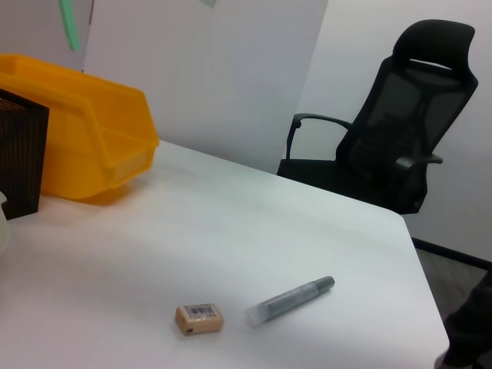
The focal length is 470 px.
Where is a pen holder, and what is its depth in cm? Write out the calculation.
Location: (18, 153)
Endpoints: (24, 98), (24, 215)
Apparent size = 215 - 98 = 117 px
Actual size ~ 11.5 cm
Distance = focal length * actual size / apparent size = 470 * 11.5 / 117 = 46.2 cm
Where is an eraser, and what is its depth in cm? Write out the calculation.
Location: (201, 318)
Endpoints: (175, 321), (221, 316)
Apparent size = sqrt((221 - 175)**2 + (321 - 316)**2) = 46 px
Actual size ~ 3.5 cm
Distance = focal length * actual size / apparent size = 470 * 3.5 / 46 = 35.8 cm
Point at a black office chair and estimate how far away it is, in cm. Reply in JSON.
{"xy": [392, 138], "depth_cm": 218.7}
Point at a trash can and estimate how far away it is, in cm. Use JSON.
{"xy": [92, 146], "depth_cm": 49.0}
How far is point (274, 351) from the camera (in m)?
0.364
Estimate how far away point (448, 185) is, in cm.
275.5
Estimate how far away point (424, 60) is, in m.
2.141
